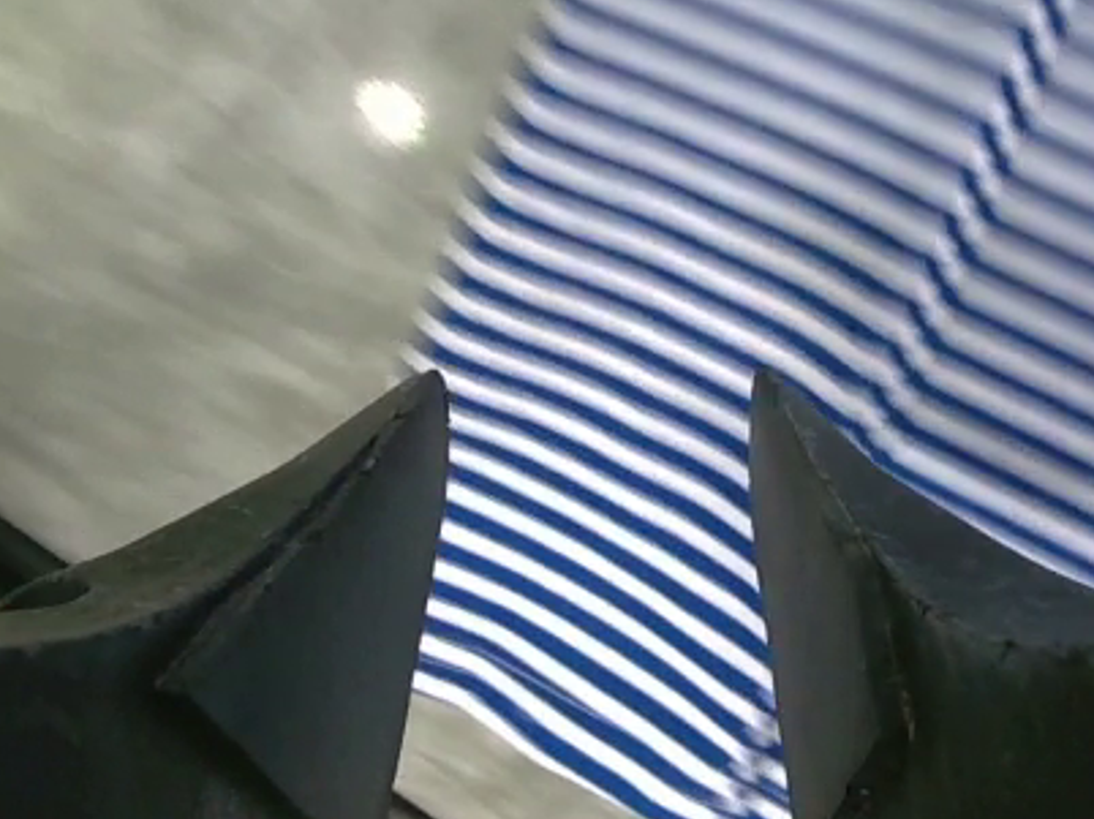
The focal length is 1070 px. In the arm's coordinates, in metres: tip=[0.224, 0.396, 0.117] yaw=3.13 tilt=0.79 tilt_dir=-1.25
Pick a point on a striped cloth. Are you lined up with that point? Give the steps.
Striped cloth: pixel (1084, 197)
Where the gripper would land, going straight down: (752, 296)
Offset right in the image ≈ 0.070 m
Offset up in the image ≈ 0.024 m
Image right, in the arm's axes = (cos(yaw), sin(yaw)) = (cos(3.13), sin(3.13)) = (-1.000, 0.012)
Image up, in the arm's axes = (-sin(yaw), cos(yaw)) = (-0.012, -1.000)
Move = offset right × image right + offset up × image up = 0.070 × (-1.000, 0.012) + 0.024 × (-0.012, -1.000) = (-0.070, -0.023) m
Goal = tip + move = (0.224, 0.396) + (-0.070, -0.023) = (0.154, 0.373) m
Distance to move = √((-0.070)² + (-0.023)²) = 0.074 m
Lined up (within 0.02 m)? 0.074 ≥ 0.02, so no
